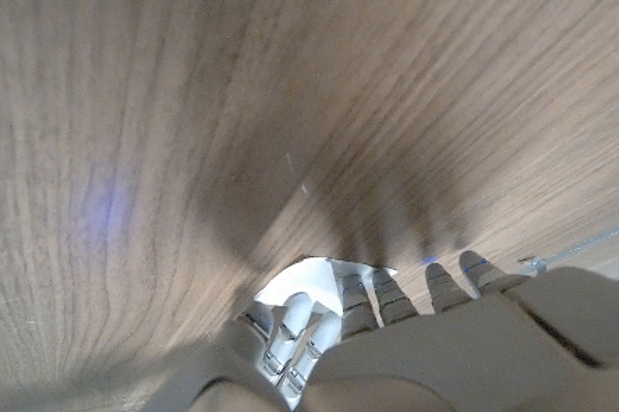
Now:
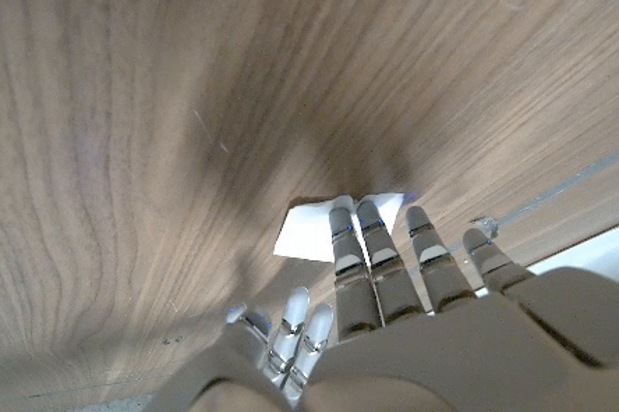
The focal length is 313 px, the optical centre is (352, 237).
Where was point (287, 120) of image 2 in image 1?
[372, 164]
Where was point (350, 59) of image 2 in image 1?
[450, 107]
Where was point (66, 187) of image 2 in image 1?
[141, 224]
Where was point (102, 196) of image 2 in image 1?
[173, 234]
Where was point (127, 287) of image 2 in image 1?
[170, 319]
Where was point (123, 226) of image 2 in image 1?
[184, 261]
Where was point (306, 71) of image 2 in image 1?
[404, 118]
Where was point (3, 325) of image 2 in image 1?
[41, 353]
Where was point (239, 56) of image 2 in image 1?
[344, 103]
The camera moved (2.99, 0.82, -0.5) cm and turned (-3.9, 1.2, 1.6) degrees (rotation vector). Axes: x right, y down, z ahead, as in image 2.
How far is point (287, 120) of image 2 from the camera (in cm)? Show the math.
Match in image 1: (372, 164)
Lens distortion: small, but non-square pixels can throw off triangulation
Depth ≈ 12.3 cm
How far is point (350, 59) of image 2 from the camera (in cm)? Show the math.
Match in image 1: (450, 107)
Lens distortion: small, but non-square pixels can throw off triangulation
Depth ≈ 10.7 cm
